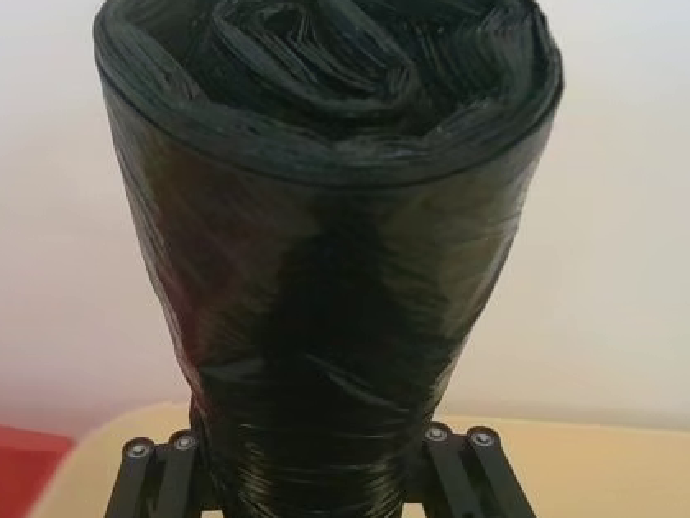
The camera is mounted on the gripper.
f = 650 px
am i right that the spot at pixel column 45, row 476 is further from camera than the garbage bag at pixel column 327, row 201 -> yes
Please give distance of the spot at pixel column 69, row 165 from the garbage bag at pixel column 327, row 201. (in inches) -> about 9.2 inches
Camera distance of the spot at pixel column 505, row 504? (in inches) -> about 5.2 inches
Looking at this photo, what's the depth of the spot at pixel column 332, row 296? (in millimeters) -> about 79 millimeters
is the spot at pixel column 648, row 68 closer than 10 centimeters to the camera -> no
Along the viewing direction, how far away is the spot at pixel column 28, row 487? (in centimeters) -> about 28.1 centimeters
